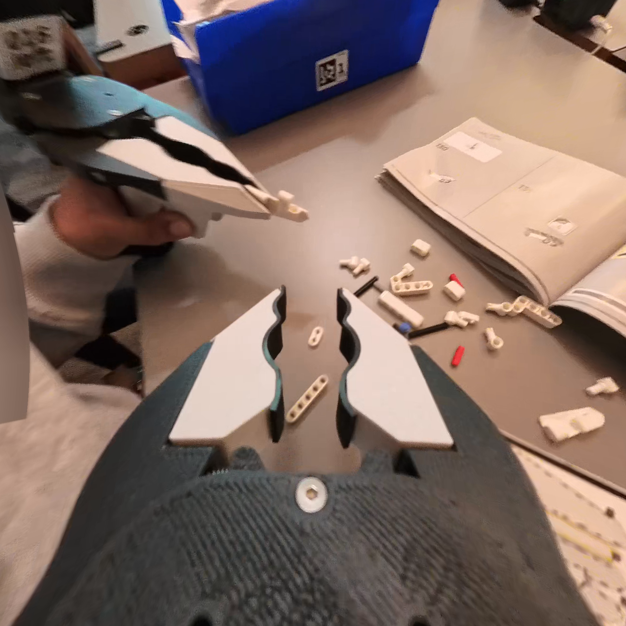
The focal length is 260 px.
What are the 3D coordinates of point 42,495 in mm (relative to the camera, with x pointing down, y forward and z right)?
(103, 149, -153)

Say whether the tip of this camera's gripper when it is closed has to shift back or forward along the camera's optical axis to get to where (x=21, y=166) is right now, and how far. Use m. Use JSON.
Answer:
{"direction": "forward", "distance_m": 1.419}

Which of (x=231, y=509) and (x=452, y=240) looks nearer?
(x=231, y=509)

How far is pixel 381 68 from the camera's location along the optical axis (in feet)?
1.091

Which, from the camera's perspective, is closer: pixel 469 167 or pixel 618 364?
pixel 618 364

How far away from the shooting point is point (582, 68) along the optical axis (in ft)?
1.013

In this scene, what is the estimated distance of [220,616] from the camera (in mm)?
37

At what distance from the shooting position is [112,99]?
0.571ft

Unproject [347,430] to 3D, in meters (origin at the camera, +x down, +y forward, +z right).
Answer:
(0.035, 0.078, 0.010)

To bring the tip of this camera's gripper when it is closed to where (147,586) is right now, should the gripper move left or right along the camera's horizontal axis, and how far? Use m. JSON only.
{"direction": "left", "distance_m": 0.025}

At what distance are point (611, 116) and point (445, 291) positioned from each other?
0.921ft

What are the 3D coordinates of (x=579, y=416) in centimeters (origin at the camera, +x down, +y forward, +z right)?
(6.6, 16.9, 17.2)

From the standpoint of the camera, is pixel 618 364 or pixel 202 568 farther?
pixel 618 364

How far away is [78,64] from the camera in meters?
1.099

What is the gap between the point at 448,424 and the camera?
6.7 centimetres

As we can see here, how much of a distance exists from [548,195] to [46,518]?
1.350ft

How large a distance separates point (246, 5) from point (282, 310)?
0.309m

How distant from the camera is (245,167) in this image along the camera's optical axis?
30.5 cm

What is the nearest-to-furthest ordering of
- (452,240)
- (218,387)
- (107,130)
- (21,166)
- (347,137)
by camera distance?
(218,387), (107,130), (452,240), (347,137), (21,166)

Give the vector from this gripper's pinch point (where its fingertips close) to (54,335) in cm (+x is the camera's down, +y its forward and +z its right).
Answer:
(3.5, 8.5, -23.5)

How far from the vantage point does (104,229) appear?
193 millimetres

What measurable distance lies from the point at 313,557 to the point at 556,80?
0.495m

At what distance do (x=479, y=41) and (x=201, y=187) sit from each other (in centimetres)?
45.2

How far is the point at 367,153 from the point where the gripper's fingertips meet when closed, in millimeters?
223

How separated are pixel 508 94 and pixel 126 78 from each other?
1.729ft

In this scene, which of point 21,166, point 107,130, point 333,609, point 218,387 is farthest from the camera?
point 21,166

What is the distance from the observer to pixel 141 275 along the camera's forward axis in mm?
259
